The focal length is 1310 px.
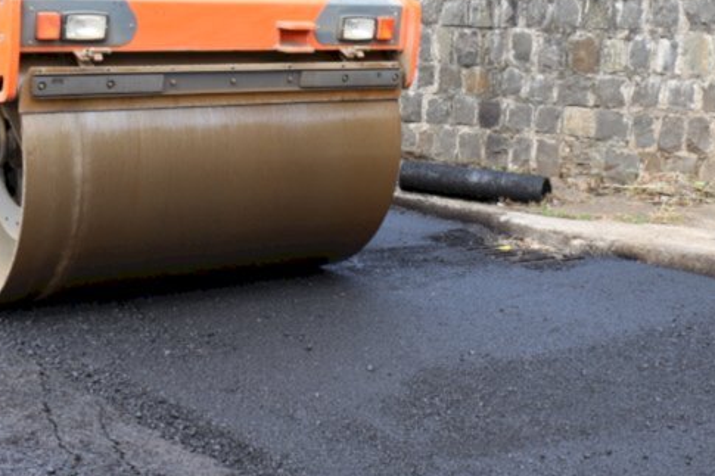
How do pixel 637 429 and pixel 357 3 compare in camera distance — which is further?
pixel 357 3

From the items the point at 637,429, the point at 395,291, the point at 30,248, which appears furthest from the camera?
the point at 395,291

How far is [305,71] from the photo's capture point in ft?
17.2

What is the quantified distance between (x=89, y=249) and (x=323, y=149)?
1044mm

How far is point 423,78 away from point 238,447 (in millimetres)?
5661

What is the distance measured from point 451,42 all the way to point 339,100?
3.75m

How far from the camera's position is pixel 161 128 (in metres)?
4.90

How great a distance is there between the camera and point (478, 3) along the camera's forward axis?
8782 mm

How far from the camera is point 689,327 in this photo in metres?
5.20

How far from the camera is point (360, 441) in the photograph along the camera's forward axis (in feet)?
12.8

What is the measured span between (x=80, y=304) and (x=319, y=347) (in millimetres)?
1107

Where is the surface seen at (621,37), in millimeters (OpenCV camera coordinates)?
(1611, -1227, 8052)

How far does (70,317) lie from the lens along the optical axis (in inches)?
202

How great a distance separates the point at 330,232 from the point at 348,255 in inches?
10.3

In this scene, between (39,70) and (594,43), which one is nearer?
(39,70)

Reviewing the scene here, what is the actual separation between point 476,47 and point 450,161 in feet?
2.61

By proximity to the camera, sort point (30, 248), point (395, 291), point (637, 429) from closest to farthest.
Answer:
point (637, 429) < point (30, 248) < point (395, 291)

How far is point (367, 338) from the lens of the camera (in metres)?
4.96

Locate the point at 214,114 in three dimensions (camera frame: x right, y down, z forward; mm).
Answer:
(-554, -479, 5046)

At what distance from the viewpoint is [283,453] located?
12.5 ft

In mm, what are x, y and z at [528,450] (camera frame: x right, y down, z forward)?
(496, 617, 3871)

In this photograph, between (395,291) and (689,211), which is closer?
(395,291)

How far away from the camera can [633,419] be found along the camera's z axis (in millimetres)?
4147
